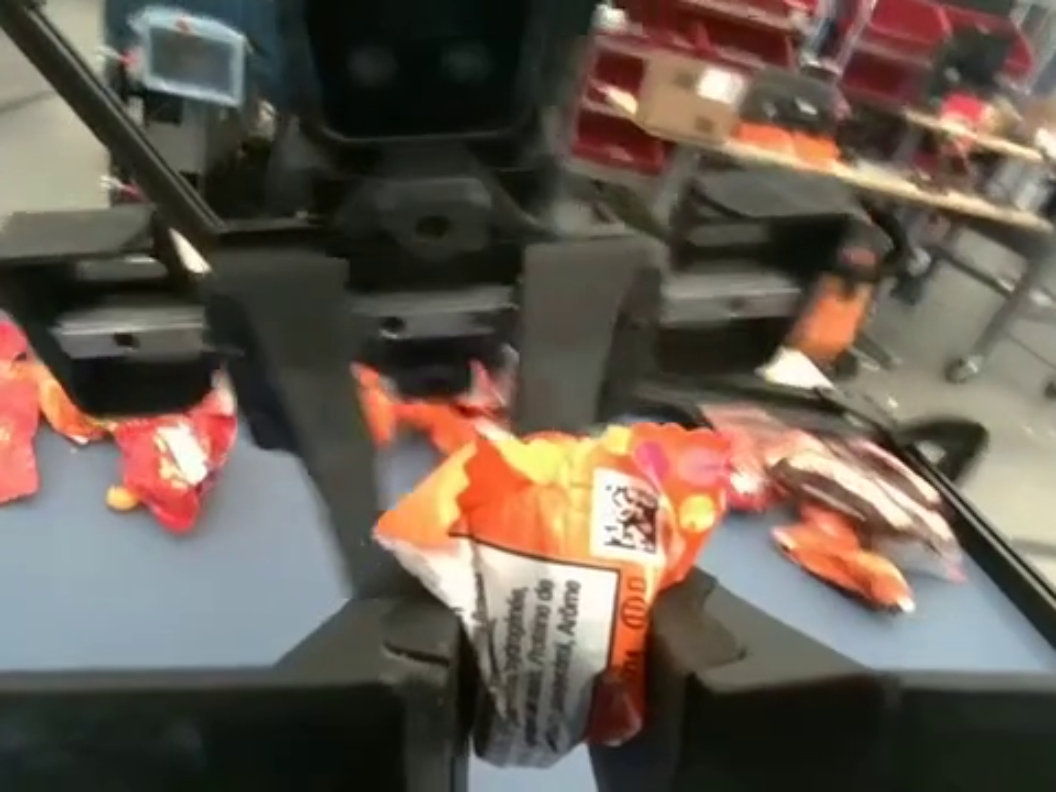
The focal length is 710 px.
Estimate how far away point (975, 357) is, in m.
3.23
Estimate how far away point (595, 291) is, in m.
0.14
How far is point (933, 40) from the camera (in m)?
3.88
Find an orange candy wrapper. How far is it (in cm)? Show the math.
Position in the image: (553, 524)
Edges: (546, 435), (571, 746)
Span in the image = sqrt((571 - 546)**2 + (746 - 435)**2) = 312 px
True span ~ 3.1 cm
Distance = focal length * true span / span in the image = 710 * 3.1 / 312 = 7.1 cm
